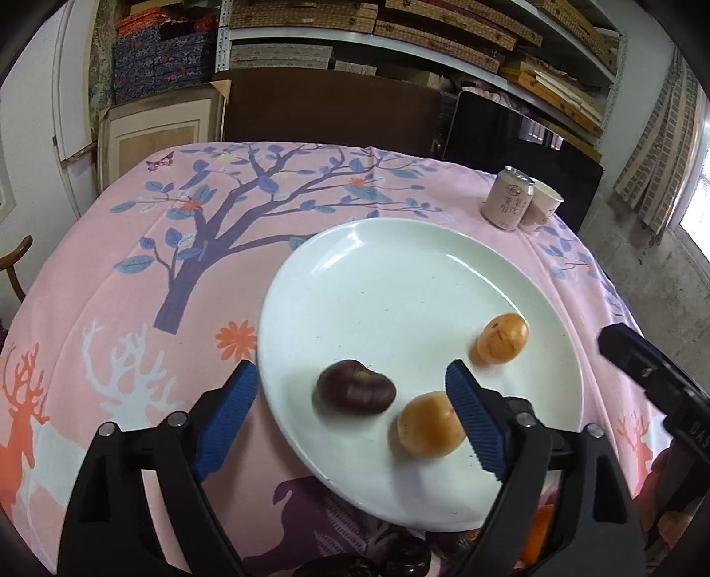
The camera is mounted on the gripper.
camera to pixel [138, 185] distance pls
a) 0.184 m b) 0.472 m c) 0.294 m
c
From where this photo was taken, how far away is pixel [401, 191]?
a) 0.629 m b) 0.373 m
b
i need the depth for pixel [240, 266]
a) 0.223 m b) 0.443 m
a
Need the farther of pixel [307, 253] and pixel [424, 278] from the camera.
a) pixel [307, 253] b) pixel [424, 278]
b
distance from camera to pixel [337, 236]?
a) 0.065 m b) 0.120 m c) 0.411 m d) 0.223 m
d
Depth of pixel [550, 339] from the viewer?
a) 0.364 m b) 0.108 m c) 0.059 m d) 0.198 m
d
